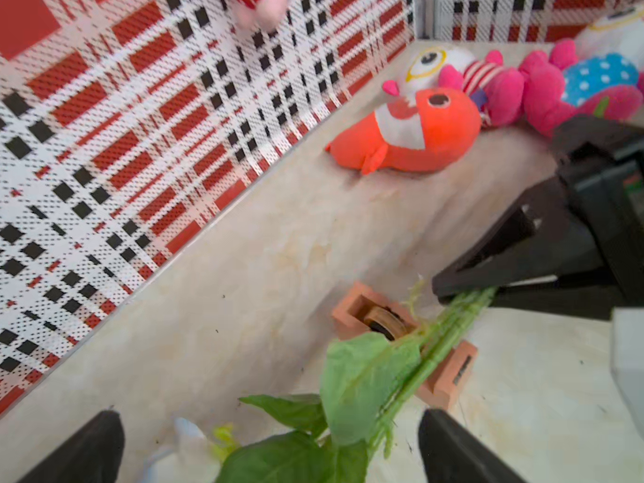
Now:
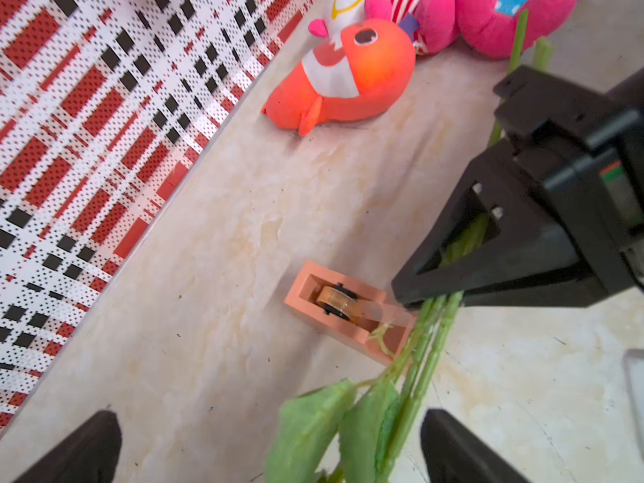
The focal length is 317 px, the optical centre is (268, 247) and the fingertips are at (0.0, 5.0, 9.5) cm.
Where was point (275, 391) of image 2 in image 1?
[304, 400]
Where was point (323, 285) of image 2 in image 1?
[372, 305]
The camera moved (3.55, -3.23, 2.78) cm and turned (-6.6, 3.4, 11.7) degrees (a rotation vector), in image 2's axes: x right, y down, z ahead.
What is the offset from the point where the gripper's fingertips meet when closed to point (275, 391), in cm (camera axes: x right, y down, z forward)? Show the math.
Same point in image 1: (304, 400)
Lens distortion: small
Corrected for the turn = (304, 400) rotated by (6.6, -3.4, -11.7) degrees = (309, 349)
Parallax in y = 349 - 391 = -42 px
Pixels from centre = 349 - 247 = 102 px
Depth = (focal length * move down - pixels from centre * move ahead) / parallax = (317 * (-3.23) - 102 * 2.78) / (-42) = (-1023.91 - 283.56) / (-42) = -1307.47 / (-42) = 31.1 cm
Right of the camera: about 0.7 cm
Down from the camera: about 13.2 cm
From the fingertips = (right, down, depth) - fingertips = (0.7, 13.2, 31.1) - (0.0, 5.0, 9.5) = (0.7, 8.2, 21.6) cm
If I closed now, would that point be between the fingertips? no
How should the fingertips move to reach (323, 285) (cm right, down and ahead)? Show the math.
Same point in image 1: (372, 305)
Lens distortion: small
Corrected for the turn = (372, 305) rotated by (6.6, -3.4, -11.7) degrees = (356, 248)
Parallax in y = 248 - 285 = -37 px
Pixels from centre = 248 - 247 = 1 px
Depth = (focal length * move down - pixels from centre * move ahead) / parallax = (317 * (-3.23) - 1 * 2.78) / (-37) = (-1023.91 - 2.78) / (-37) = -1026.69 / (-37) = 27.7 cm
Right of the camera: about 4.8 cm
Down from the camera: about 3.1 cm
From the fingertips = (right, down, depth) - fingertips = (4.8, 3.1, 27.7) - (0.0, 5.0, 9.5) = (4.8, -1.9, 18.2) cm
If I closed now, would that point be between the fingertips? no
